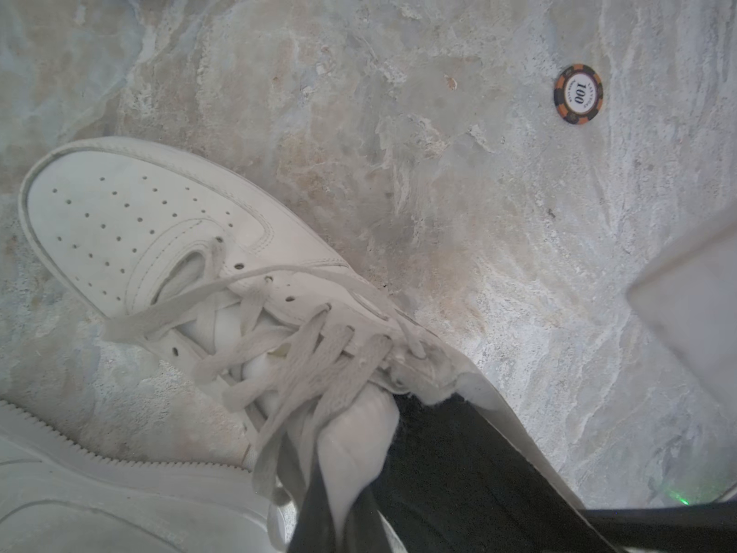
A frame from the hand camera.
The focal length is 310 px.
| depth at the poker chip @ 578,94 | 10.0 inches |
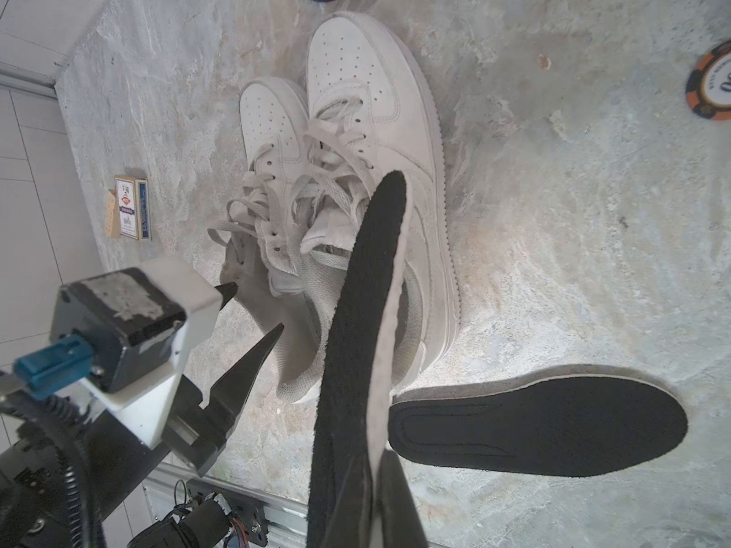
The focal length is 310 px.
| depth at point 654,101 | 7.8 inches |
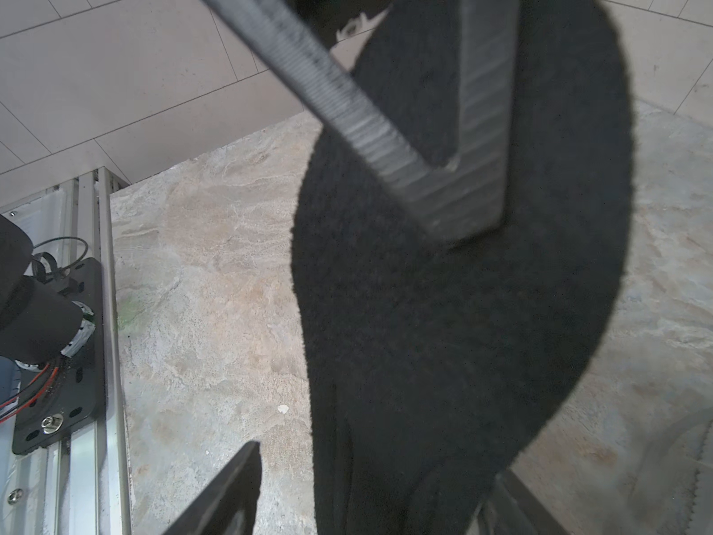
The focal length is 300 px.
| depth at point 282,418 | 9.8 inches |
